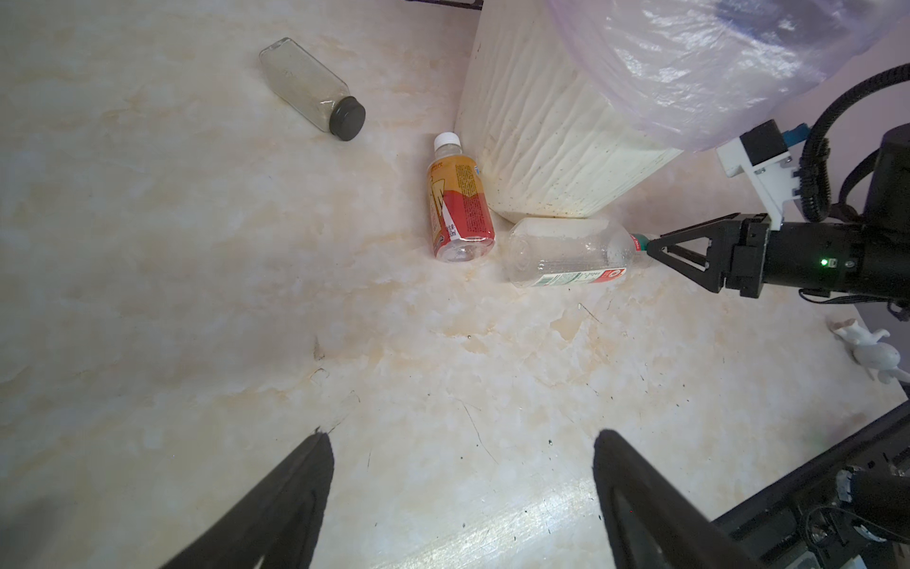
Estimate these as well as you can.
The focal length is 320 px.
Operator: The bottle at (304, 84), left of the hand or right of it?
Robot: left
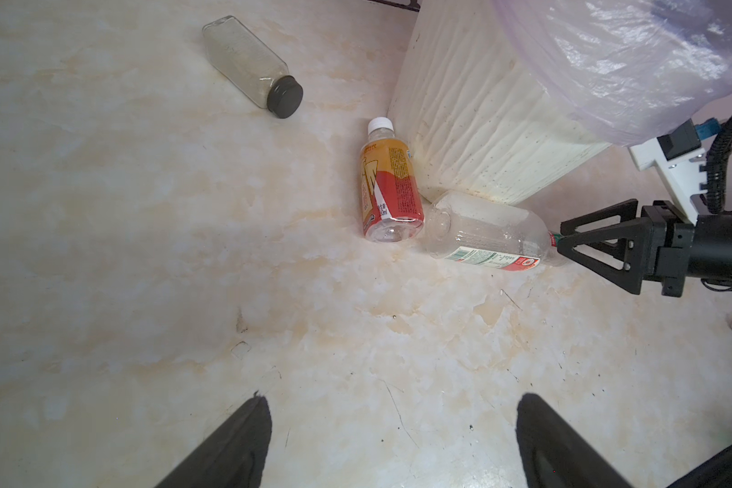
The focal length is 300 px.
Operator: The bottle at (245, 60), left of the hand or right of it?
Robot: left
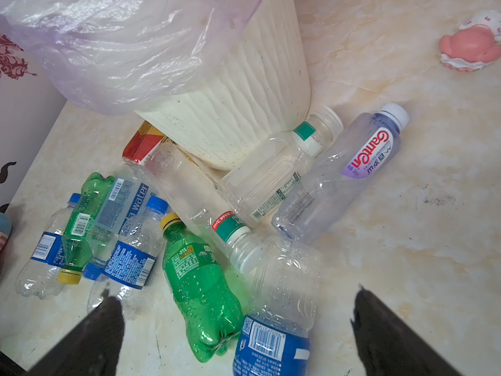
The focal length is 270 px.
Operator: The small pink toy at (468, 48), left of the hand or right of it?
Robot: right
